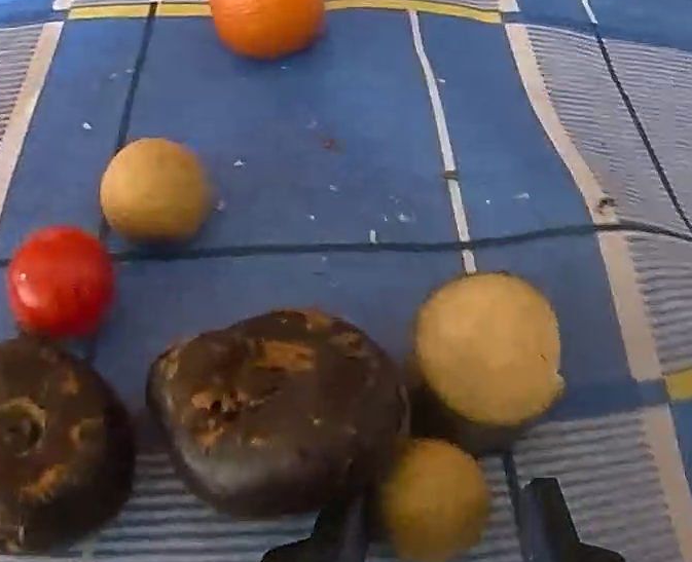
Say how far point [295, 532] is from point [641, 9]. Give it in cm. Just the number.
Answer:
25.6
From this vantage point, how far off is point [661, 273]? Give it in cm. Just the number.
Answer:
16.4
How far is point [411, 525] from where the picture was taken? Give it in cm. Just the number.
Answer:
10.9
How far do you reckon point [411, 525] is from point [133, 274]? Give it in cm. Just the number.
Answer:
9.1
Estimate depth: point [182, 121]. Give it in cm. Just the number.
Answer:
18.2
